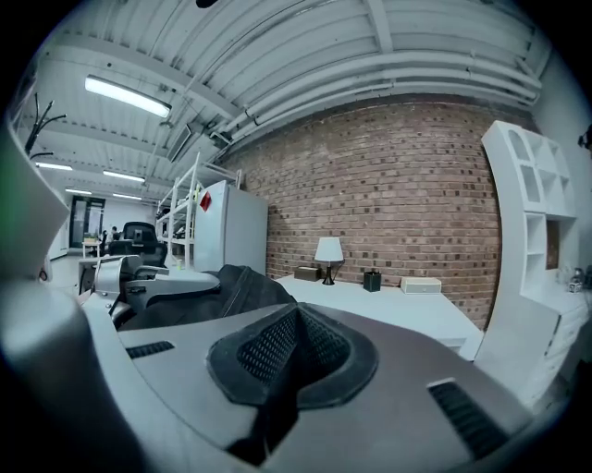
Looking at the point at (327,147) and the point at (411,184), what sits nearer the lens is the point at (411,184).
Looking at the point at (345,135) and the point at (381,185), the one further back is the point at (345,135).
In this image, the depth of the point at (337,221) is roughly 1.160 m.
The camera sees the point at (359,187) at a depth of 1.072 m.
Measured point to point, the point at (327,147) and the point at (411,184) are 0.826 m apart.
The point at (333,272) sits 1.154 m from the camera.
